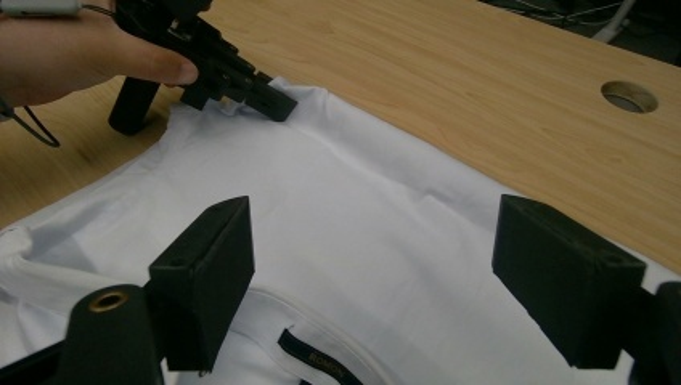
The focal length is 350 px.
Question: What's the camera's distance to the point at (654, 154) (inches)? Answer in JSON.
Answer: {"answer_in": 11.5}

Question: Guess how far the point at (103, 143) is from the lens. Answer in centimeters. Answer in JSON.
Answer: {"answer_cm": 30.1}

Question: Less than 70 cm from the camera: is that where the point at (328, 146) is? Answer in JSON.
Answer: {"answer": true}

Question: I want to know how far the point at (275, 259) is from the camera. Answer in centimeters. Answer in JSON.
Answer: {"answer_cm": 23.3}

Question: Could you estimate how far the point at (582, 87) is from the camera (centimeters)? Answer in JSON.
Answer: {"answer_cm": 34.8}

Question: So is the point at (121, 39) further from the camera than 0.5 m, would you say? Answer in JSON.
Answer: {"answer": false}

